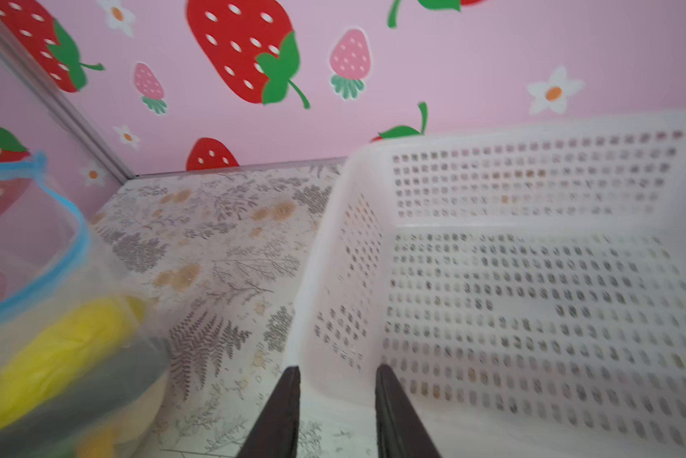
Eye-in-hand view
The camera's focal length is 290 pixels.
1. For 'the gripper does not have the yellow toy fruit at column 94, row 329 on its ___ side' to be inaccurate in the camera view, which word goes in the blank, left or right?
left
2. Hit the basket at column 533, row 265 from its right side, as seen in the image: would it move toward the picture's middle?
yes
